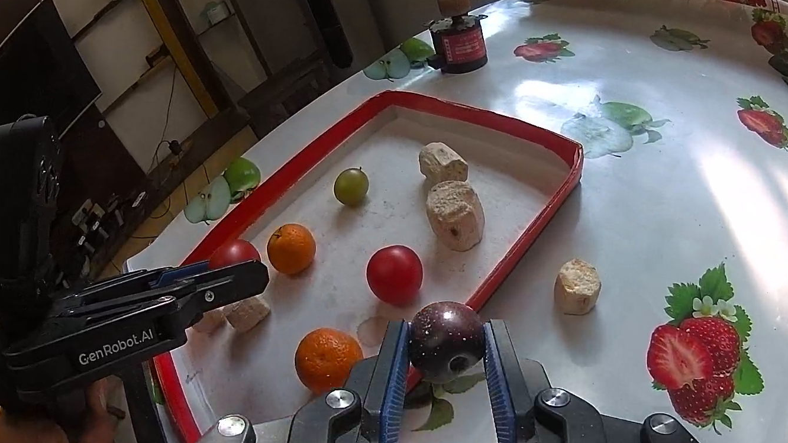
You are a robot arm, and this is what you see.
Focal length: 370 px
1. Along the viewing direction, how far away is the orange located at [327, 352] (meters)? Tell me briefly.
The orange located at [327, 352] lies at roughly 0.165 meters from the camera.
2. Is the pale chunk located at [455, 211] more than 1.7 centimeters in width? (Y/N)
Y
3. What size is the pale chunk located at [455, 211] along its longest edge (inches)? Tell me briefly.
Along its longest axis, the pale chunk located at [455, 211] measures 1.8 inches.
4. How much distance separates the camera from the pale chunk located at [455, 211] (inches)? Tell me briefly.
Along the camera's viewing axis, the pale chunk located at [455, 211] is 8.2 inches out.
